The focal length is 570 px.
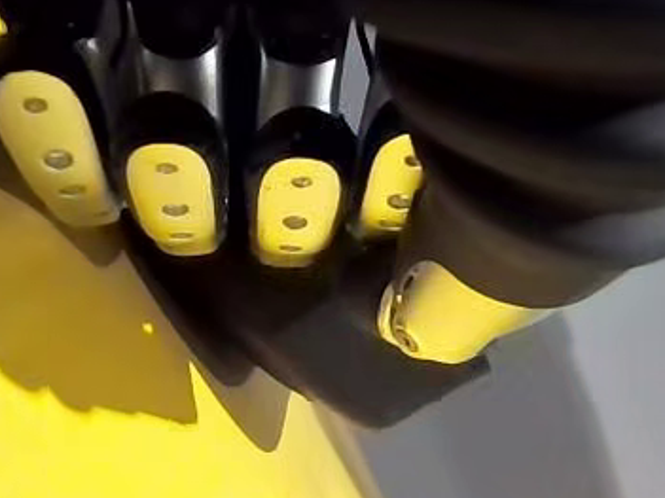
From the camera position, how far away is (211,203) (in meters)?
0.085

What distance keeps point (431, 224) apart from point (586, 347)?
0.765 m

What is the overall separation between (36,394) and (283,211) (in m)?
0.042

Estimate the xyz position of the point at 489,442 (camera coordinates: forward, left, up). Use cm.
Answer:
(75.4, -20.5, -25.5)

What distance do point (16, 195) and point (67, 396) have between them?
29 mm

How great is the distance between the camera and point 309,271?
9.6cm

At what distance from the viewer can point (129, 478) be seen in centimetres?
6.6

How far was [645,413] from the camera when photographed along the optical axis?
2.521 feet

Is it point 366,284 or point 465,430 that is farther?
point 465,430

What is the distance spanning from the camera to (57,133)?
0.242 ft

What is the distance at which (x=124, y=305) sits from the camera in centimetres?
8.2

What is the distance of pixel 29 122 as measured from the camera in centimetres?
7.1

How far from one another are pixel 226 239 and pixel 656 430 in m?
0.849

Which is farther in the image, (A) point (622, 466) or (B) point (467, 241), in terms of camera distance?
(A) point (622, 466)

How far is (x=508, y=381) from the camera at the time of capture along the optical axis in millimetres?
753

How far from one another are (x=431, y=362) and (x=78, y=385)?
6.4 centimetres

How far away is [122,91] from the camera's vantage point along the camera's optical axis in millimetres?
83

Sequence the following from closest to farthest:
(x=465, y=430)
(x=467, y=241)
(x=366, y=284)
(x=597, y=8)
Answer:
1. (x=597, y=8)
2. (x=467, y=241)
3. (x=366, y=284)
4. (x=465, y=430)

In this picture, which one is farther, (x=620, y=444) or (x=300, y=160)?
(x=620, y=444)

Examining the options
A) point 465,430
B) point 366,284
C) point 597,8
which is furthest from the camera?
point 465,430

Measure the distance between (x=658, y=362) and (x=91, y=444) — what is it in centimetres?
84.8

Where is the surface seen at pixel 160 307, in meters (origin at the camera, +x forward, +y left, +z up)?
(0.091, 0.028, -0.010)

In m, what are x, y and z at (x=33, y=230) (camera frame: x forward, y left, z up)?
(0.074, 0.040, 0.002)
